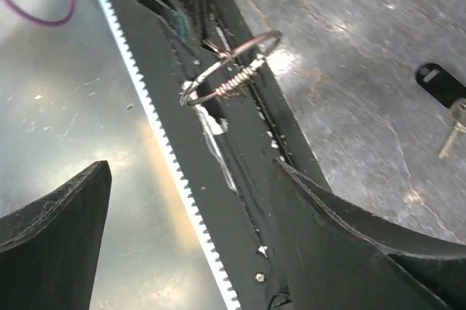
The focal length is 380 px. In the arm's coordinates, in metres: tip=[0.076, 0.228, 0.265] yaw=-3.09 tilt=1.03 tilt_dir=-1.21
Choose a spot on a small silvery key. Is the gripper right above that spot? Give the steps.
Small silvery key: at (456, 130)
Where the gripper would land: (308, 155)
Offset right in the picture ≈ 0.124 m
Offset up in the picture ≈ 0.021 m
Picture right, in the arm's axes = (cos(yaw), sin(yaw)) = (cos(-3.09), sin(-3.09)) = (-0.999, -0.052)
Picture up, in the arm's axes = (-sin(yaw), cos(yaw)) = (0.052, -0.999)
Move = offset right · picture right + offset up · picture up = 0.124 · (-0.999, -0.052) + 0.021 · (0.052, -0.999) = (-0.123, -0.027) m
Goal = tip + move = (0.076, 0.228) + (-0.123, -0.027) = (-0.047, 0.201) m
Length of the move = √((-0.123)² + (-0.027)²) = 0.126 m
Lined up (within 0.02 m)? 0.126 ≥ 0.02, so no
